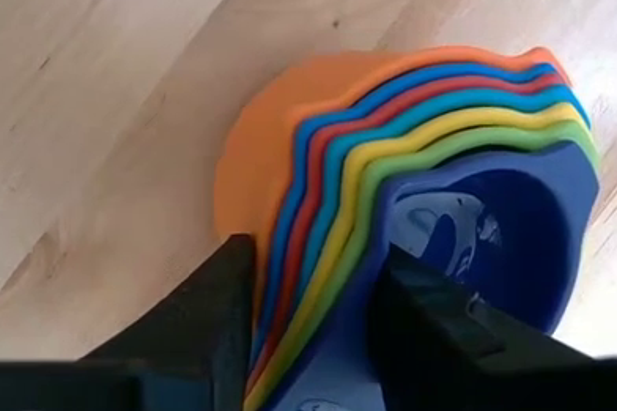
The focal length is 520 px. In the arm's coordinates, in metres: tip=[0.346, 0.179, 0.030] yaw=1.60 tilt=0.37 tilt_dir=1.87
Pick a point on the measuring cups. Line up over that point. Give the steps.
Measuring cups: pixel (422, 178)
Where the gripper would land: (240, 189)
Offset right in the image ≈ 0.008 m
Offset up in the image ≈ 0.023 m
Image right, in the arm's axes = (cos(yaw), sin(yaw)) = (cos(1.60), sin(1.60)) = (-0.029, 1.000)
Image up, in the arm's axes = (-sin(yaw), cos(yaw)) = (-1.000, -0.029)
Move = offset right × image right + offset up × image up = 0.008 × (-0.029, 1.000) + 0.023 × (-1.000, -0.029) = (-0.023, 0.007) m
Goal = tip + move = (0.346, 0.179) + (-0.023, 0.007) = (0.323, 0.186) m
Length of the move = √((-0.023)² + 0.007²) = 0.024 m
Lined up before moving (within 0.02 m)? 0.024 ≥ 0.02, so no
